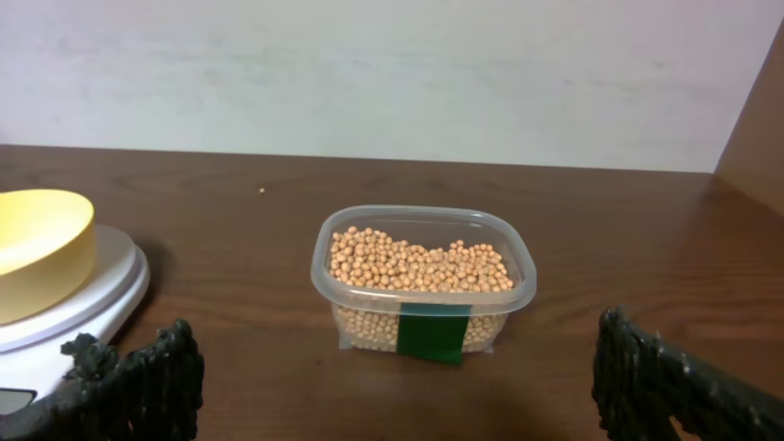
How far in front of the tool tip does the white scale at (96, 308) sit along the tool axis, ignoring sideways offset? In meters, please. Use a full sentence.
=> Projected onto the approach axis, the distance from the fingertips to the white scale at (96, 308) comes to 0.155 meters.
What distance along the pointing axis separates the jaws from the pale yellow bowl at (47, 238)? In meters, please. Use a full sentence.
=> Only counting the approach direction, the pale yellow bowl at (47, 238) is forward of the fingertip plane by 0.209 meters.
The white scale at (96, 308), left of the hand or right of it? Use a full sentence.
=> To line up with the white scale at (96, 308), the gripper must shift left.
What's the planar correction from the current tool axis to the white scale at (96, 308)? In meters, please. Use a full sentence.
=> The in-plane displacement from the gripper axis to the white scale at (96, 308) amounts to 0.208 meters to the left and 0.103 meters down.
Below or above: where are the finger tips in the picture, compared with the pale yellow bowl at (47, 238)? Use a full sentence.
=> The finger tips appear below the pale yellow bowl at (47, 238) in the picture.
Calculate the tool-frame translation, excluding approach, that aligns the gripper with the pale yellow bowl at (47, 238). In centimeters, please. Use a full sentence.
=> The sideways and vertical offset from the gripper's axis to the pale yellow bowl at (47, 238) is 27.7 centimeters to the left and 7.6 centimeters down.
